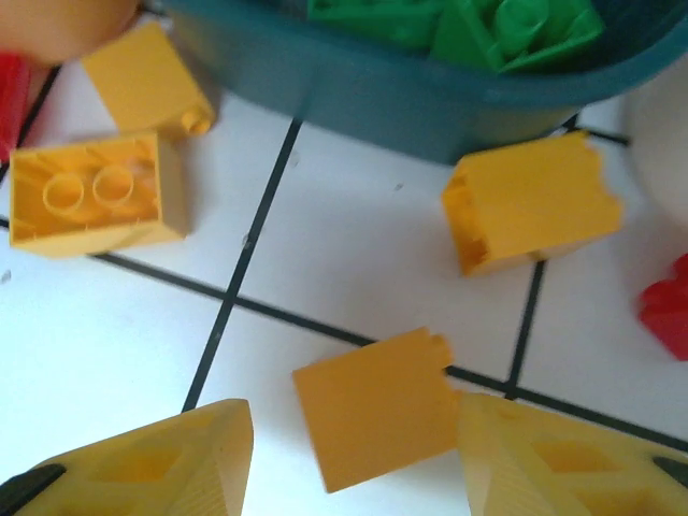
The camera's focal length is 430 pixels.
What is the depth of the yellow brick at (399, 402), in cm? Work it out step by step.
True size ≈ 4.1 cm
Endpoints: (309, 432), (449, 387)
Size in pixels = √((449 − 309)² + (432 − 387)²) = 147 px
Distance from the camera = focal length × true size ÷ size in pixels = 430 × 4.1 ÷ 147 = 12.0 cm
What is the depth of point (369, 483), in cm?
13.4
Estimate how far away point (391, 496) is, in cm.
13.4
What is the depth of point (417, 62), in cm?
9.2
